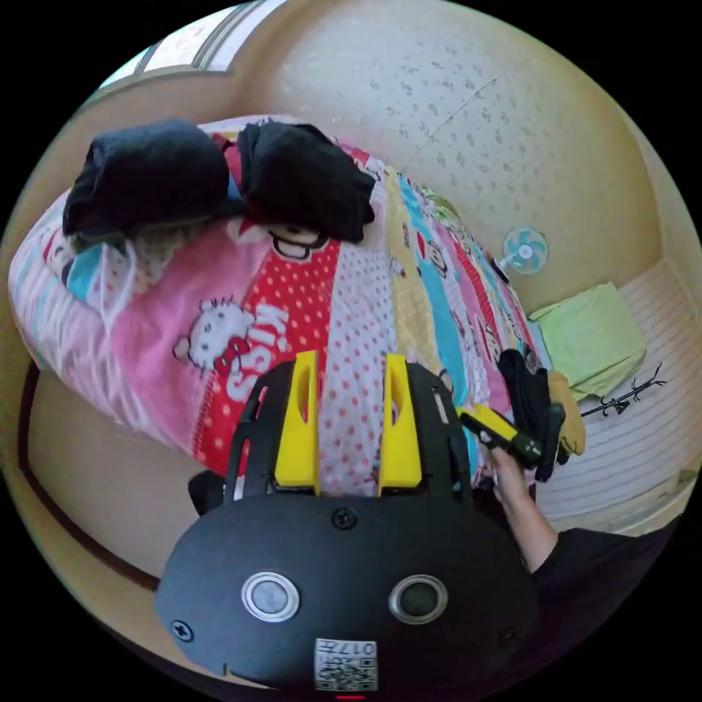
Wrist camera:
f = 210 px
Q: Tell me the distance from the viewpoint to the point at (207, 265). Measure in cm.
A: The point at (207, 265) sits about 20.6 centimeters away.
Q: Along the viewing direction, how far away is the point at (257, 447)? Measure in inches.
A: Its depth is about 2.7 inches.
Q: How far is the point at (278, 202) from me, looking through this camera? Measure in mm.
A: Estimated at 275 millimeters.
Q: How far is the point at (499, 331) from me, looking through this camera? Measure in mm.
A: 690 millimeters.
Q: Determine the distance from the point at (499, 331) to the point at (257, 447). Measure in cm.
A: Just about 88.2 centimeters.
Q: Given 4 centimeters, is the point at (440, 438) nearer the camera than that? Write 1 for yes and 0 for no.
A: 0
